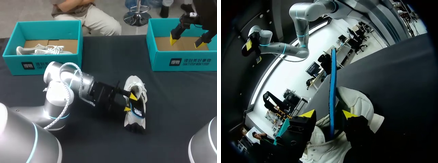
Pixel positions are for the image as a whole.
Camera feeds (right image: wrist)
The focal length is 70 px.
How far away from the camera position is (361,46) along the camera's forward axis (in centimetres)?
262.2

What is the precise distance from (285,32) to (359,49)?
3.605 m

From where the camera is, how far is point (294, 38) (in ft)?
8.285

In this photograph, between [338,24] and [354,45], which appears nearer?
[354,45]

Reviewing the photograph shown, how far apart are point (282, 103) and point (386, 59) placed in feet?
7.754

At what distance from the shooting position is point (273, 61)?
2.176m

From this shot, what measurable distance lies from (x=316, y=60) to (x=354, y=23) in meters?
3.575

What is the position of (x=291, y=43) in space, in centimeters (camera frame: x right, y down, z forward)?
(-163.5, -173.4, 245.3)

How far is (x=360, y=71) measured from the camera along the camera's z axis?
0.329 meters

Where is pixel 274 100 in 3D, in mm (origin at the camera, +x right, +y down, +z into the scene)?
(-1698, 543, 1709)

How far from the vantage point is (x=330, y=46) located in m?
3.556

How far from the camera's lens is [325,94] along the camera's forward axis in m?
0.544

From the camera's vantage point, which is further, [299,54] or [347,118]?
[299,54]

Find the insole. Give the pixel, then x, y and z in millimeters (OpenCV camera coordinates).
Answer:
(332, 102), at (6, 30, 111)

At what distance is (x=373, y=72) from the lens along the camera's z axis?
0.783 ft

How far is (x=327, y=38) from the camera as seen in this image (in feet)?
11.613

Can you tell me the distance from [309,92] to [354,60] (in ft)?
7.563
